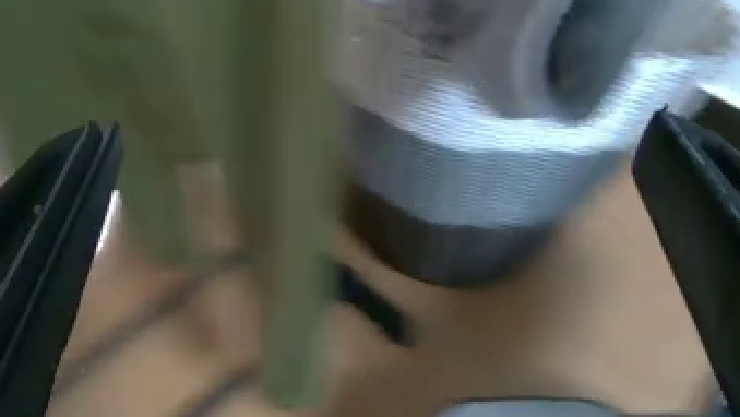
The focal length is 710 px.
camera-nearest of point (186, 350) and point (614, 212) ... point (186, 350)
camera-nearest of point (669, 70) and point (396, 291) ... point (669, 70)
sensor-to-point (446, 370) distance ... 104.1 centimetres
estimated depth of point (470, 295) ... 112.0 centimetres
est. distance point (446, 370) to point (186, 350) ... 36.9 centimetres
distance from camera to point (435, 387) ... 102.2 centimetres
